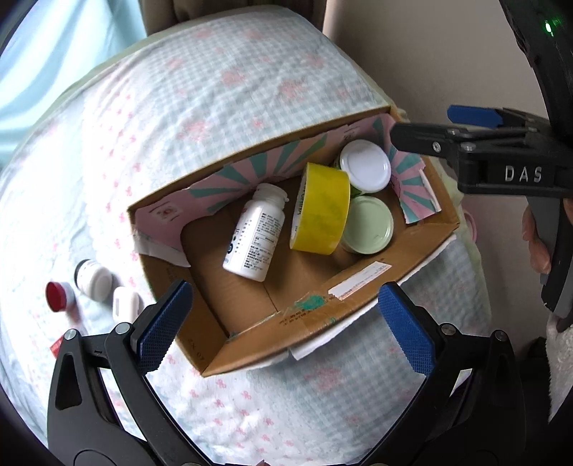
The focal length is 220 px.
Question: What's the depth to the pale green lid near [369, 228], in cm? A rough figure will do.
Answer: ~24 cm

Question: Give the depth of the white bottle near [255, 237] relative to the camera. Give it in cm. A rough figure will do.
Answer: ~23 cm

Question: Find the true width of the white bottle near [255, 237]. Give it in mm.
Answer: ~47 mm

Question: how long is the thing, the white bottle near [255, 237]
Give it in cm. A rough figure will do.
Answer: ~11 cm

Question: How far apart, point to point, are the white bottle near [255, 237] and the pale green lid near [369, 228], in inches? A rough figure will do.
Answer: ~5 in

